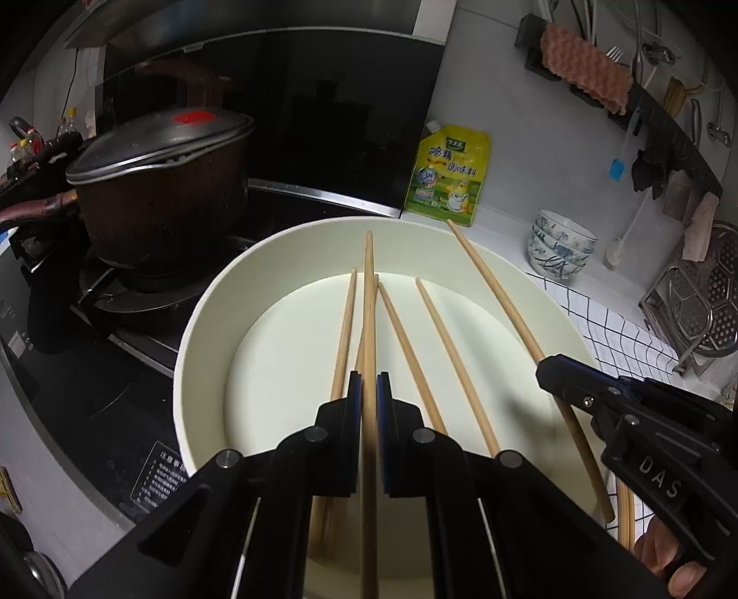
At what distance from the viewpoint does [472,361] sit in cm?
22.7

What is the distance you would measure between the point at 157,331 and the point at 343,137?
0.370 metres

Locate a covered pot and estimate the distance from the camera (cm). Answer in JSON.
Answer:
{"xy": [157, 184], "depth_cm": 13.9}

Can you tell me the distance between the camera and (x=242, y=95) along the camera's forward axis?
34.3cm

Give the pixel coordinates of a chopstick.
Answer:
(369,285)

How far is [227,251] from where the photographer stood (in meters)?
0.232

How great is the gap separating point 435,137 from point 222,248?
383 millimetres

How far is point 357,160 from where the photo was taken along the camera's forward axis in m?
0.403

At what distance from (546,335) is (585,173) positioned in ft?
1.311

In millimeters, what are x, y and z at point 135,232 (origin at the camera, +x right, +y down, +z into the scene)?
(-177, -58, 155)

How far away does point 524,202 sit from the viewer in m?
0.450

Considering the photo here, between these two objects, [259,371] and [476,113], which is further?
[476,113]

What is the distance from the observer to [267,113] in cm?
36.6

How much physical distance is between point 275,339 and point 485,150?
45.2 centimetres

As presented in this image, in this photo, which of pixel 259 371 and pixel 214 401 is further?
pixel 259 371

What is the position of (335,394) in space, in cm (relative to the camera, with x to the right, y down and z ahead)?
(-2.2, 5.6, 17.8)

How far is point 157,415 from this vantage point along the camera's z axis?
6.25 inches

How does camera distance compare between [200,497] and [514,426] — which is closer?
[200,497]

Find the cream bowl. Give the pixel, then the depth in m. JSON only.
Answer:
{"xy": [193, 331], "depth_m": 0.130}

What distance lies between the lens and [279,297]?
23.0cm
